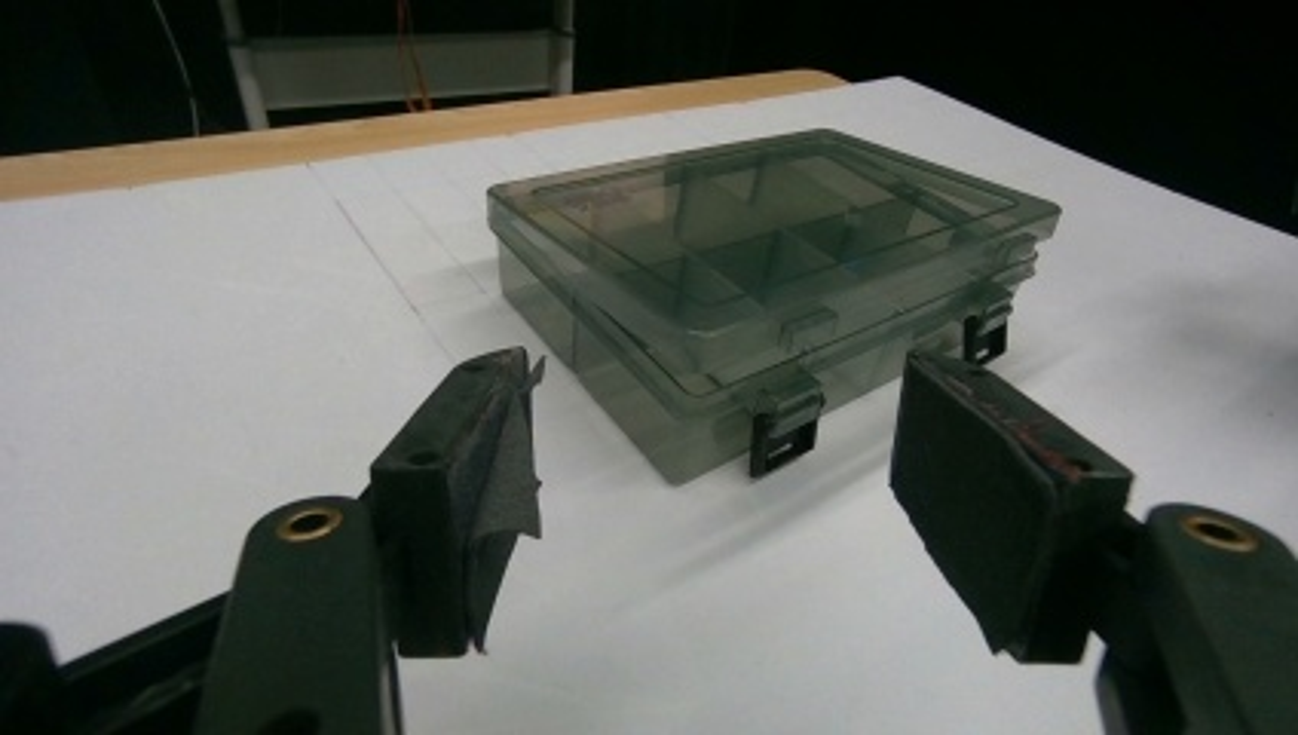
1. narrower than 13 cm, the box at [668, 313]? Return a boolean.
False
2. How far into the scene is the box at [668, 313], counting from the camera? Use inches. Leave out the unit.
7.4
